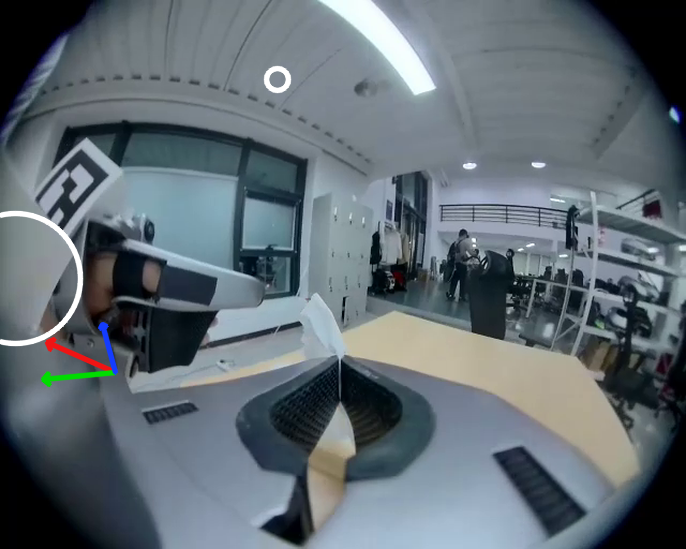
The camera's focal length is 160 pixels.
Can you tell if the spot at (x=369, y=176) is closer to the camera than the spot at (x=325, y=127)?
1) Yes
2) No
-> 2) No
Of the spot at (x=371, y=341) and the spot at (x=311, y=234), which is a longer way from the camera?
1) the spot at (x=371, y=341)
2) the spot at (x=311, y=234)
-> 2) the spot at (x=311, y=234)
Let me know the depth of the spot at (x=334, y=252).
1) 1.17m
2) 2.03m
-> 2) 2.03m
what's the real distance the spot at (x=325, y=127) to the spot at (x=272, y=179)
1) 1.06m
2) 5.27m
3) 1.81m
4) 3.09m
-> 1) 1.06m
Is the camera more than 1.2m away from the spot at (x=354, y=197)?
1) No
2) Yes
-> 2) Yes
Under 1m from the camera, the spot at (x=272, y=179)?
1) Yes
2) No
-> 2) No
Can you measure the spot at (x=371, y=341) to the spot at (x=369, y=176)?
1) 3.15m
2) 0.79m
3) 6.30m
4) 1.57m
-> 1) 3.15m
